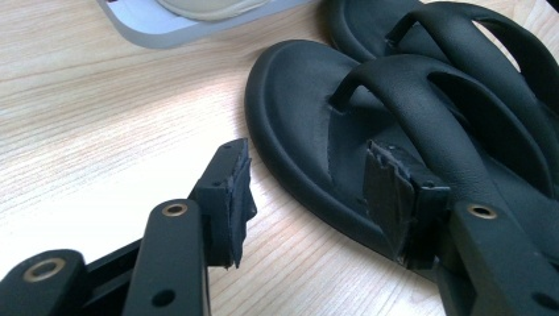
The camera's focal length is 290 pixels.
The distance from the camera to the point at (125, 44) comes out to 16.9 cm.
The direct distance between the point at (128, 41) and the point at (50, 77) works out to 4.6 cm.
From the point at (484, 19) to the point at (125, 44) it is 24.0 cm.
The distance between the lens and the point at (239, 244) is 8.7 cm.
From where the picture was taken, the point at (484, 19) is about 20.0 cm away.
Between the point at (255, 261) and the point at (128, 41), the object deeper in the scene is the point at (128, 41).
